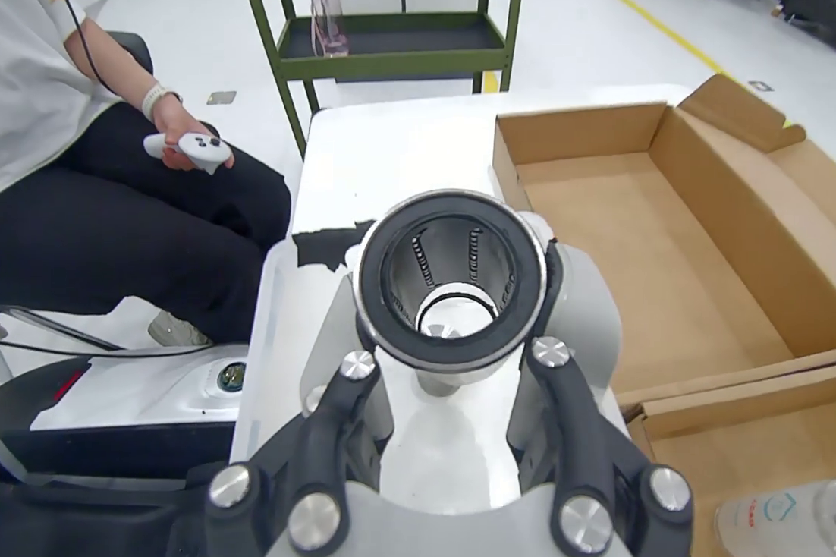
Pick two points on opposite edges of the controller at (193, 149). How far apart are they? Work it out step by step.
Actual size ≈ 12.2 cm
Endpoints: (147, 135), (227, 159)
Size in pixels = √((227 - 147)² + (159 - 135)²) = 84 px
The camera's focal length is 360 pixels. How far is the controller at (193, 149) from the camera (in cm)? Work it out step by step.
Depth = focal length × actual size / size in pixels = 360 × 12.2 / 84 = 52.3 cm
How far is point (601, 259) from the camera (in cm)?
35.4
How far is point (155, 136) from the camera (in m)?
0.523
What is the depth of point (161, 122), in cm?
53.4
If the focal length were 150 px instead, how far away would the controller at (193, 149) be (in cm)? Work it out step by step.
Depth = focal length × actual size / size in pixels = 150 × 12.2 / 84 = 21.8 cm
